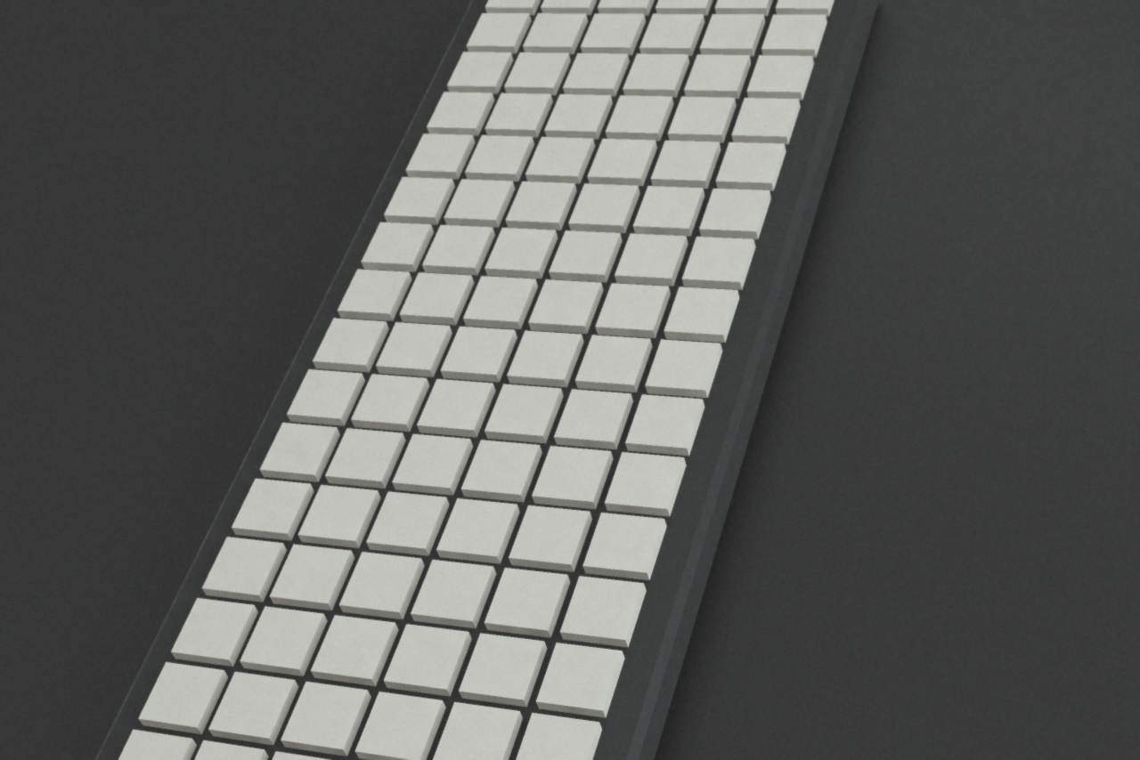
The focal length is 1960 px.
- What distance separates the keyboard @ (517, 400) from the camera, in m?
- 0.505 m
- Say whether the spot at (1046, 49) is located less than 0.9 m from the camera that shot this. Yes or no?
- Yes
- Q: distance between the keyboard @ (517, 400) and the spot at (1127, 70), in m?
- 0.205 m
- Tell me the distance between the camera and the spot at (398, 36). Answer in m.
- 0.652 m
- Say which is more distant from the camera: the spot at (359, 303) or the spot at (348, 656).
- The spot at (359, 303)
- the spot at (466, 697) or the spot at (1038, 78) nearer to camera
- The spot at (466, 697)
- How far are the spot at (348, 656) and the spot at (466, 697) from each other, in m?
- 0.032 m
